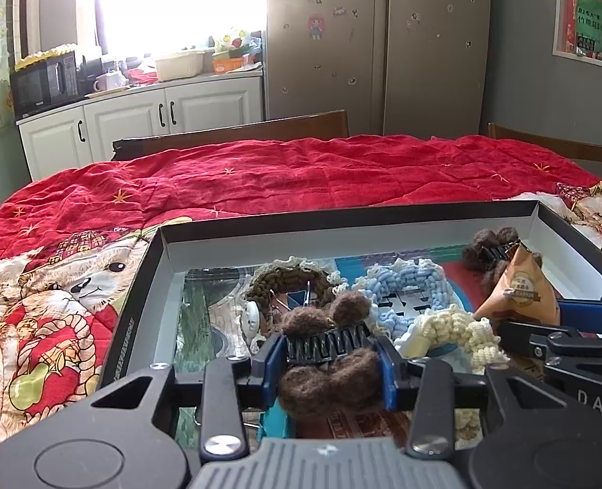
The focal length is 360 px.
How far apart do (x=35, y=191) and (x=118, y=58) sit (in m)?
1.636

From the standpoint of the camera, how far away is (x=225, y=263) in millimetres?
245

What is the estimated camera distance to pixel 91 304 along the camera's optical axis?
8.99 inches

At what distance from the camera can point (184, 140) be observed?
2.111ft

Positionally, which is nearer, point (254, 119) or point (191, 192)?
point (191, 192)

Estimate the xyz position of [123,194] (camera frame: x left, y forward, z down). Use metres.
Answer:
(0.206, 0.373, -0.059)

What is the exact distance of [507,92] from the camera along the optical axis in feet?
3.973

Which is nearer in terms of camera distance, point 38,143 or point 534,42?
point 534,42

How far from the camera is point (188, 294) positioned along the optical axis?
0.734 feet

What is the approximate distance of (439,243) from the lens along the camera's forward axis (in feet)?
0.857

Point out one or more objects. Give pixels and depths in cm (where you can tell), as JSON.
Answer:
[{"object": "brown crocheted ring", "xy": [285, 277]}, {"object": "shallow black box", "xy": [142, 287], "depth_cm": 19.5}, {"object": "red quilt", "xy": [285, 177], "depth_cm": 38.8}, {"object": "pale blue crocheted ring", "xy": [398, 287]}]

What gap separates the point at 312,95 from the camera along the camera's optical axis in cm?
124.3

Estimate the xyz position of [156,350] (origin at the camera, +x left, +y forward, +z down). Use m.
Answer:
(0.082, 0.182, 0.059)

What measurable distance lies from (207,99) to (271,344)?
1621mm

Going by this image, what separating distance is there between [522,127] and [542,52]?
333 millimetres

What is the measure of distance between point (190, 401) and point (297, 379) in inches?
1.70

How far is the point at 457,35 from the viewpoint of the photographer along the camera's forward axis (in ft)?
3.782
